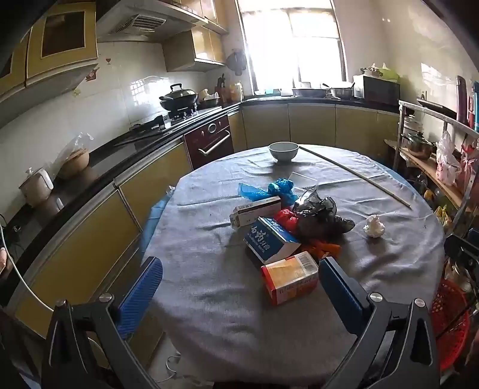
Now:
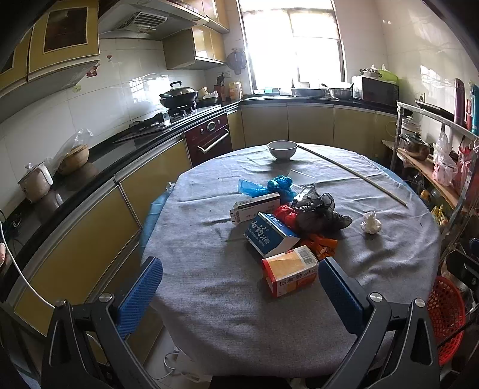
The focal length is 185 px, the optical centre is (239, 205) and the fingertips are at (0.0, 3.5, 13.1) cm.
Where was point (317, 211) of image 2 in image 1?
[318, 215]
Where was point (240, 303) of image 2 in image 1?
[240, 310]
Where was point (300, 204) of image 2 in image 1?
[301, 208]
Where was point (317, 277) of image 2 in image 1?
[318, 283]
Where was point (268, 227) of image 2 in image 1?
[268, 233]
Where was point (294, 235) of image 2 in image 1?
[295, 241]
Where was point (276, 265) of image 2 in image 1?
[276, 272]
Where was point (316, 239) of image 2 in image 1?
[318, 245]
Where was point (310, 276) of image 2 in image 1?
[310, 283]
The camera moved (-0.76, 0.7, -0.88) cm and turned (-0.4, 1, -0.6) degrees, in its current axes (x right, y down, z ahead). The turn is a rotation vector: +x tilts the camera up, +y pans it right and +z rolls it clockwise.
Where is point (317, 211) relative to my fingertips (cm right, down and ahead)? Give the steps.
Match in image 1: (318, 215)
Lens distortion: small
Without the rotation = (318, 215) rotated by (0.4, -1, 0.6) degrees = (314, 214)
Disparity in x = 314 - 317 = -3 px, too small to triangulate
Estimated depth ~ 32.4 cm
Right of the camera ~ 14.6 cm
Down from the camera ~ 1.0 cm
Offset = (right, down, depth) - fingertips = (14.6, 1.0, 32.4) - (0.0, 3.5, 13.1) = (14.6, -2.5, 19.3) cm
Between the fingers? no
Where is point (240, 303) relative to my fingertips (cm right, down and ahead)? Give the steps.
Match in image 1: (240, 310)
Lens distortion: too large to triangulate
Estimated depth ~ 26.8 cm
Right of the camera ~ 0.2 cm
Down from the camera ~ 15.7 cm
Offset = (right, down, depth) - fingertips = (0.2, 15.7, 26.8) - (0.0, 3.5, 13.1) = (0.2, 12.2, 13.7) cm
Between the fingers? no
